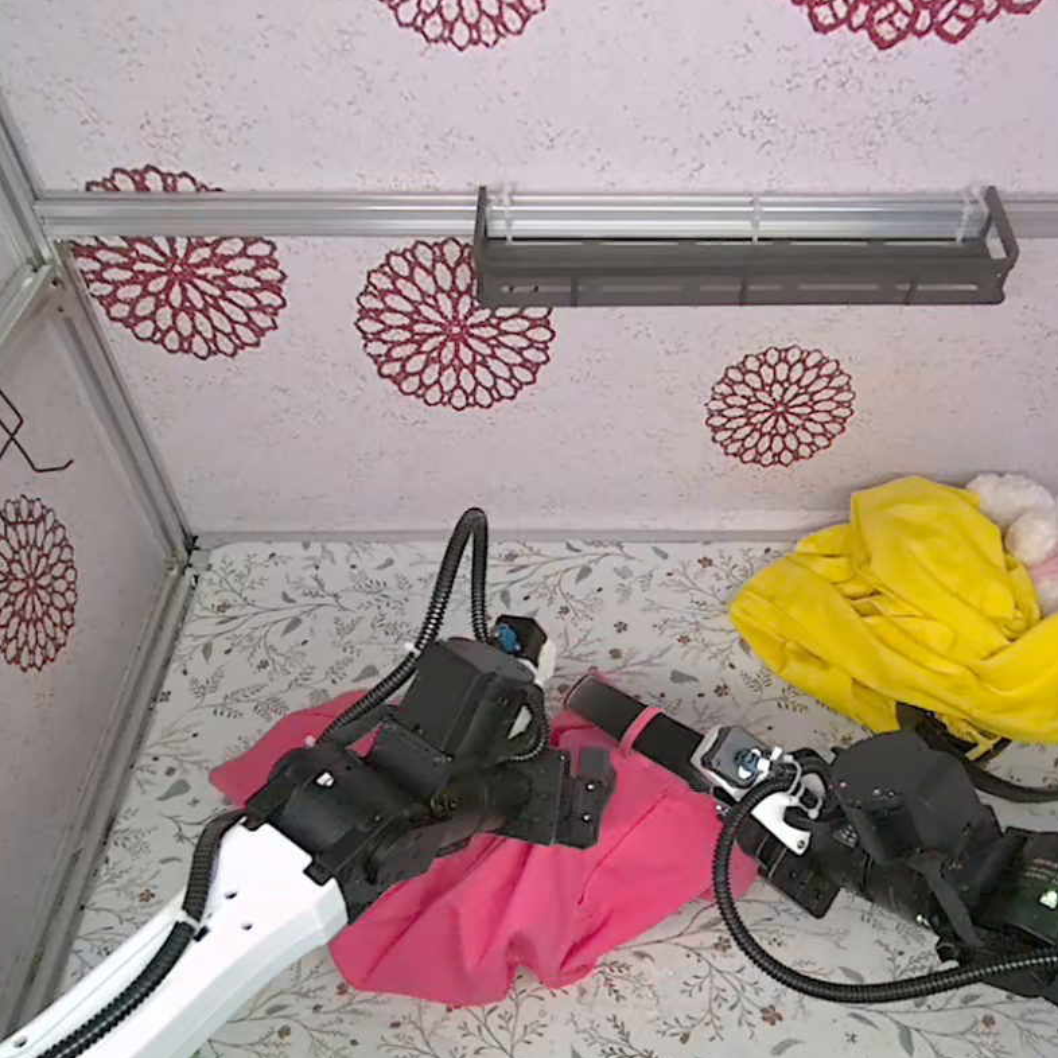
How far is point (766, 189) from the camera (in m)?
0.94
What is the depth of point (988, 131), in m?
0.90
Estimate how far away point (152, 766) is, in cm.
102.7
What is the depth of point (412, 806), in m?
0.52
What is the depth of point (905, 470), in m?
1.19
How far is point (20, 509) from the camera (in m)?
0.96
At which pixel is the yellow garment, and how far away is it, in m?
(917, 603), 1.010 m
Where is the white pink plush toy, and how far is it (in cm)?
(1042, 526), 102.5 cm
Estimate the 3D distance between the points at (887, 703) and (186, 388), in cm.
83.4
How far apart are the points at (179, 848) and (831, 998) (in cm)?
69.1
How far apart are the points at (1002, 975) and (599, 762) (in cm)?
27.7
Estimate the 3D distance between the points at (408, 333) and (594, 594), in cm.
35.6
